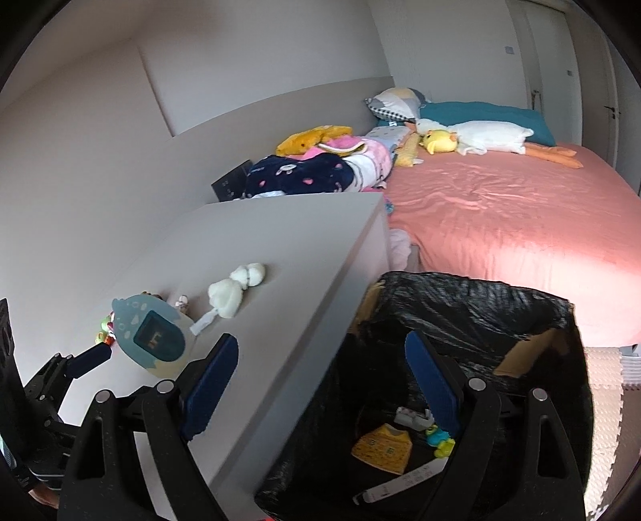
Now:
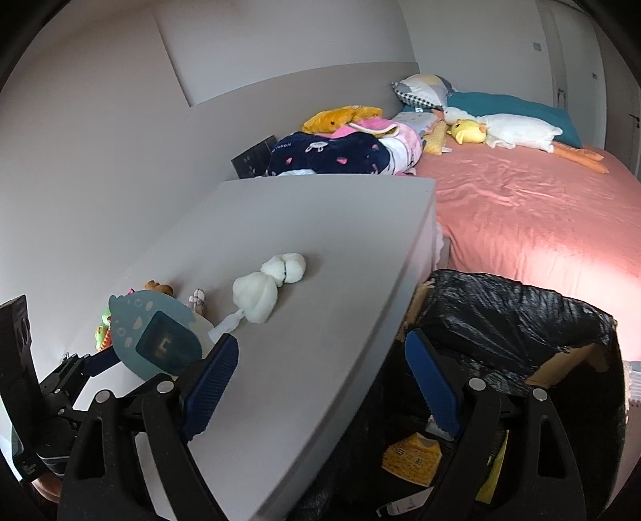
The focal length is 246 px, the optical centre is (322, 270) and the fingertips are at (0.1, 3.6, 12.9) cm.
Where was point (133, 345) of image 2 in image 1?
[131, 337]
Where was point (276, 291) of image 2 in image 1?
[241, 293]
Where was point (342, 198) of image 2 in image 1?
[300, 216]
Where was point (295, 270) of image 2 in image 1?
[255, 275]
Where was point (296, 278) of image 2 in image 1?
[256, 282]
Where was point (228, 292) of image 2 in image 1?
[205, 296]
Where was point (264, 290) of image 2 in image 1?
[232, 292]
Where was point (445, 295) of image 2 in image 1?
[396, 294]
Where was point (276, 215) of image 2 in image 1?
[245, 233]
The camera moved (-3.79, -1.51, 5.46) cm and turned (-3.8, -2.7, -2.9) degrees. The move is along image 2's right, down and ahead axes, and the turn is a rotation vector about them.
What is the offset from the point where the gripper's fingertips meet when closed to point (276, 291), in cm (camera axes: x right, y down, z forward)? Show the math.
Same point in image 1: (241, 293)
Lens distortion: too large to triangulate
Depth ≈ 21.0 cm
Right of the camera = (x − centre x) × depth ÷ focal length = (276 − 322) × 21.0 ÷ 246 = -3.9 cm
Down from the camera = (y − centre y) × depth ÷ focal length = (291 − 270) × 21.0 ÷ 246 = 1.8 cm
From the fingertips = (right, down, depth) − fingertips = (-3.9, 1.8, 21.0) − (0.1, 3.6, 12.9) = (-4.0, -1.8, 8.1) cm
Would closing now pinch that exact spot? no
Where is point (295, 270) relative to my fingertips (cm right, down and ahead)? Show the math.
Same point in image 1: (255, 275)
Lens distortion: small
Without the rotation = (255, 275) rotated by (3.8, 2.7, 2.9) degrees = (267, 256)
Disparity in x = 267 − 295 = -28 px
Pixels from centre = 267 − 322 = -55 px
Depth = (focal length × move right − pixels from centre × move ahead) ÷ disparity = (246 × (-3.79) − (-55) × 5.46) ÷ (-28) = (-932.34 − (-300.3)) ÷ (-28) = -632.04 ÷ (-28) = 22.6 cm
Right of the camera = (x − centre x) × depth ÷ focal length = (295 − 322) × 22.6 ÷ 246 = -2.5 cm
Down from the camera = (y − centre y) × depth ÷ focal length = (270 − 270) × 22.6 ÷ 246 = 0.0 cm
From the fingertips = (right, down, depth) − fingertips = (-2.5, 0.0, 22.6) − (0.1, 3.6, 12.9) = (-2.6, -3.6, 9.7) cm
Would closing now pinch that exact spot? no
